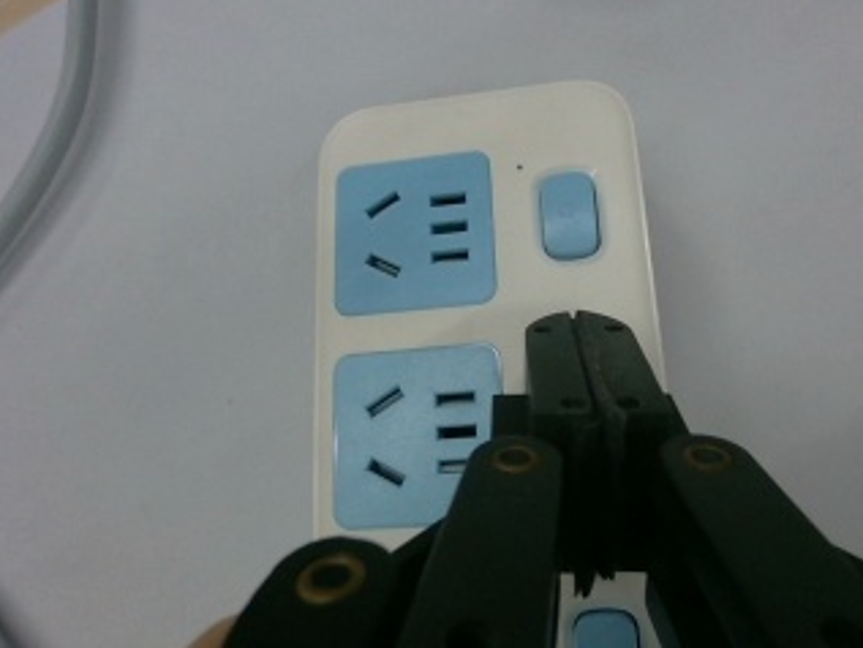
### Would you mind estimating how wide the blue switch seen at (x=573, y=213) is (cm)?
1 centimeter.

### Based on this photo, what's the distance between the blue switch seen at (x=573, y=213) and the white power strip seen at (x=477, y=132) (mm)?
29 millimeters.

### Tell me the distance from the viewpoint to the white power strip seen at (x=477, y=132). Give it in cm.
13 centimeters.

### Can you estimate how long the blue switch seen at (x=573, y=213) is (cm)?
2 centimeters.

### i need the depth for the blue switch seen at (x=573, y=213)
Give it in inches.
5 inches.

